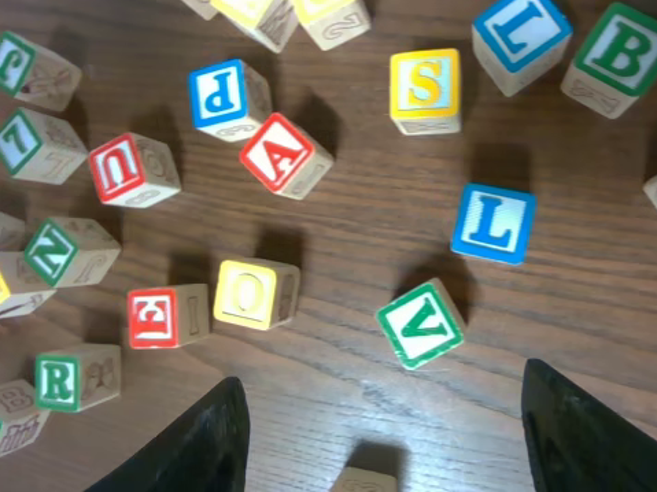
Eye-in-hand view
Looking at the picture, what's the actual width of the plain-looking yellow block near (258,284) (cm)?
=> 4.0 cm or so.
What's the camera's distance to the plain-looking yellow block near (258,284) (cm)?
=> The camera is 21.2 cm from the plain-looking yellow block near (258,284).
